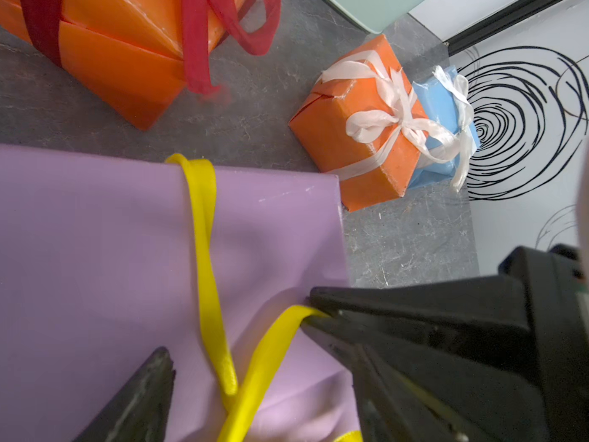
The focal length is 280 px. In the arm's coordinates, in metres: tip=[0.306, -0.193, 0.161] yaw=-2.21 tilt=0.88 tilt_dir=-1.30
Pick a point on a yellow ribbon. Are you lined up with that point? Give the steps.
Yellow ribbon: at (242, 398)
Going straight down, the gripper lands at: (231, 340)
Offset right in the picture ≈ 0.003 m
Offset up in the picture ≈ -0.019 m
Picture right, in the arm's axes = (cos(yaw), sin(yaw)) = (cos(-2.21), sin(-2.21)) = (-0.597, -0.803)
Picture up, in the arm's axes = (-sin(yaw), cos(yaw)) = (0.803, -0.597)
Move = offset right × picture right + offset up × picture up = 0.003 × (-0.597, -0.803) + (-0.019) × (0.803, -0.597) = (-0.017, 0.009) m
Target = tip + move = (0.306, -0.193) + (-0.017, 0.009) = (0.289, -0.184) m
Distance to move = √((-0.017)² + 0.009²) = 0.019 m
Lined up (within 0.02 m)? 0.019 < 0.02, so yes
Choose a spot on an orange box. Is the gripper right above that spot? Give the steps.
Orange box: at (121, 14)
Going straight down, the gripper lands at: (231, 340)
Offset right in the picture ≈ -0.044 m
Offset up in the picture ≈ 0.139 m
Picture right, in the arm's axes = (cos(yaw), sin(yaw)) = (cos(-2.21), sin(-2.21)) = (-0.597, -0.803)
Picture up, in the arm's axes = (-sin(yaw), cos(yaw)) = (0.803, -0.597)
Move = offset right × picture right + offset up × picture up = -0.044 × (-0.597, -0.803) + 0.139 × (0.803, -0.597) = (0.138, -0.048) m
Target = tip + move = (0.306, -0.193) + (0.138, -0.048) = (0.444, -0.241) m
Distance to move = √(0.138² + (-0.048)²) = 0.146 m
Lined up (within 0.02 m)? 0.146 ≥ 0.02, so no
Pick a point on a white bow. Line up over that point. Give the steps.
White bow: at (366, 124)
Going straight down, the gripper lands at: (231, 340)
Offset right in the picture ≈ 0.178 m
Offset up in the picture ≈ 0.146 m
Picture right, in the arm's axes = (cos(yaw), sin(yaw)) = (cos(-2.21), sin(-2.21)) = (-0.597, -0.803)
Picture up, in the arm's axes = (-sin(yaw), cos(yaw)) = (0.803, -0.597)
Move = offset right × picture right + offset up × picture up = 0.178 × (-0.597, -0.803) + 0.146 × (0.803, -0.597) = (0.011, -0.230) m
Target = tip + move = (0.306, -0.193) + (0.011, -0.230) = (0.317, -0.423) m
Distance to move = √(0.011² + (-0.230)²) = 0.230 m
Lined up already (within 0.02 m)? 0.230 ≥ 0.02, so no
